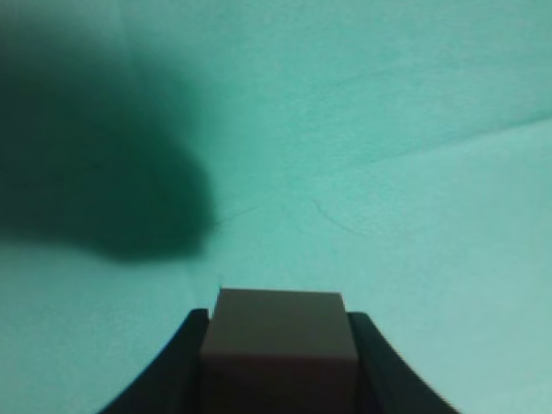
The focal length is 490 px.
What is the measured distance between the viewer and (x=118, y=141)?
0.162 m

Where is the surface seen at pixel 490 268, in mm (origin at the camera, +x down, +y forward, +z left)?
(24, 194, -84)

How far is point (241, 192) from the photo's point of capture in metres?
0.171

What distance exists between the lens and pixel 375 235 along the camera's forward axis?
18.3cm

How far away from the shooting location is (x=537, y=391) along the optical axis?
0.205 m

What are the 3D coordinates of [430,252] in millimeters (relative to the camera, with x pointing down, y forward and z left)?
(17, 188, -59)

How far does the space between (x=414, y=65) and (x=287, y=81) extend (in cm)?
4.8

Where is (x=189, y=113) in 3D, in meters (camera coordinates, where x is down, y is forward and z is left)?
(-0.031, 0.165, 0.029)

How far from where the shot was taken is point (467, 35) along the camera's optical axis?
0.598ft

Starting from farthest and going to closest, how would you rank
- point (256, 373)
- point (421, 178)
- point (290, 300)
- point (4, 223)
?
point (421, 178) > point (4, 223) > point (290, 300) > point (256, 373)

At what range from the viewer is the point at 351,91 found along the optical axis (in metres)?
0.176

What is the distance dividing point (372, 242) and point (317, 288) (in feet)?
0.088

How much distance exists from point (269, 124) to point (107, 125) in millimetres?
54

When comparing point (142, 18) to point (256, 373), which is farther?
point (142, 18)

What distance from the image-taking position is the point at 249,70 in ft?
0.552

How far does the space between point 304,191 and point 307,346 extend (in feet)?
0.280

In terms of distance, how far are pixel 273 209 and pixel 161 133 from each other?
4.6 centimetres

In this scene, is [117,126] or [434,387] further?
[434,387]

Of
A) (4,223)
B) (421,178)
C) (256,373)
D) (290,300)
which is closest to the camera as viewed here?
(256,373)

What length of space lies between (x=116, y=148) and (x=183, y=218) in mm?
32

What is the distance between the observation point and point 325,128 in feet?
0.575

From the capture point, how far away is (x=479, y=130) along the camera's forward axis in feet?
0.613

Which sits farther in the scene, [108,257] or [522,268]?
[522,268]
